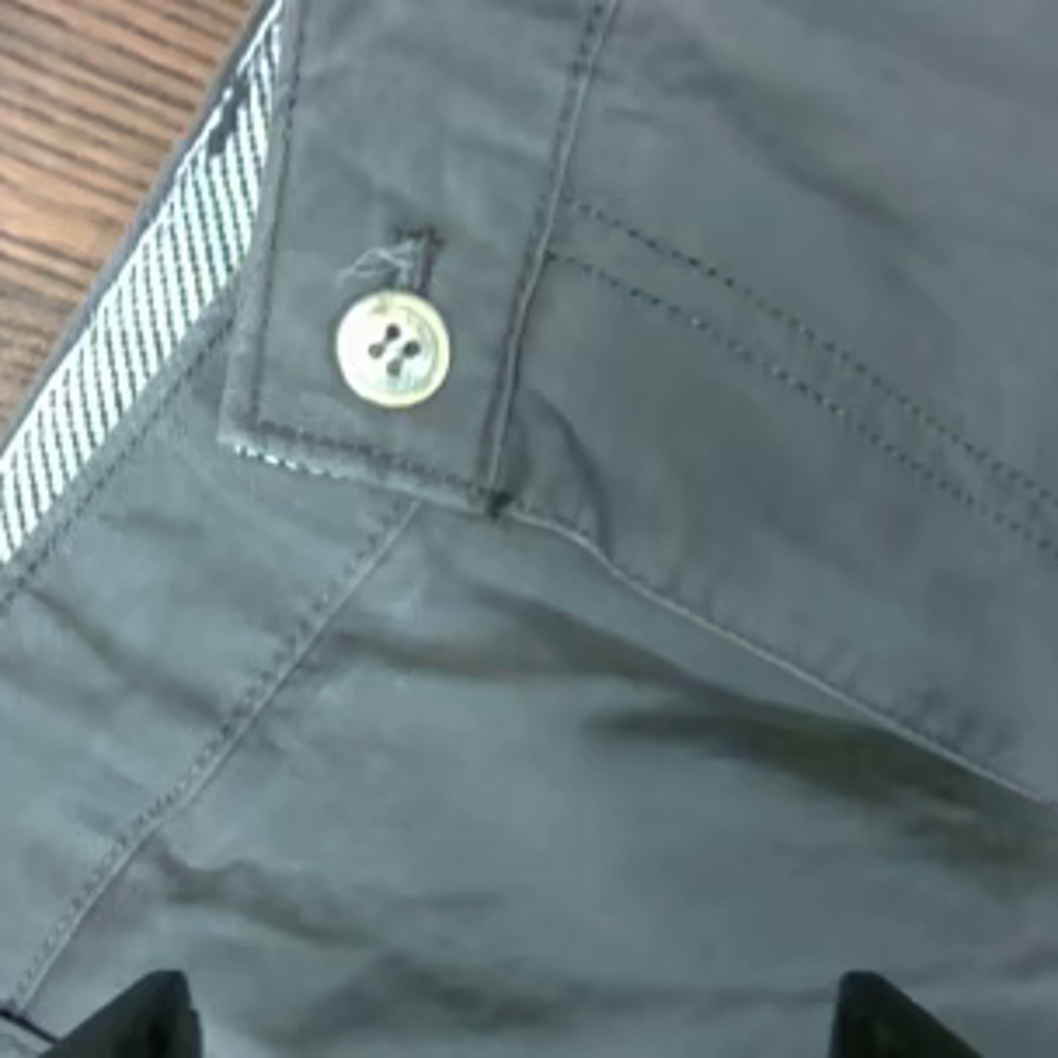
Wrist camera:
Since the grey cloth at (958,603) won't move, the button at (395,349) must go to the right in the image to meet it.
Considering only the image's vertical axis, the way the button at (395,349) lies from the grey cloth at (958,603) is up.
